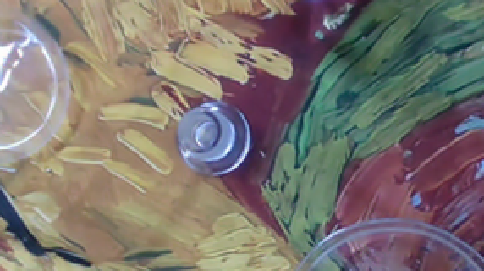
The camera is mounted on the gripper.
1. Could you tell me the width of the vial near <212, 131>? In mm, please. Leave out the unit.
36
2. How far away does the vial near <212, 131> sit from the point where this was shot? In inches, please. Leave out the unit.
15.2
